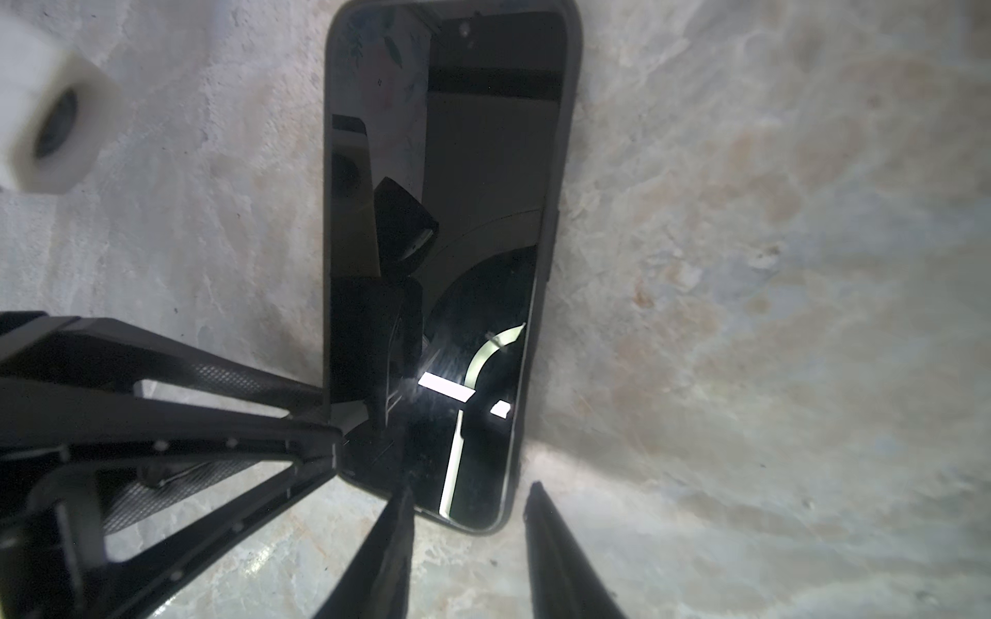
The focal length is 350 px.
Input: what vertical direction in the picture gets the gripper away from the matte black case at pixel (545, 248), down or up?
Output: down
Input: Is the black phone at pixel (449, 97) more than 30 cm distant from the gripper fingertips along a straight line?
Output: Nope.
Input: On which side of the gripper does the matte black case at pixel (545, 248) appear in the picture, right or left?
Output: right
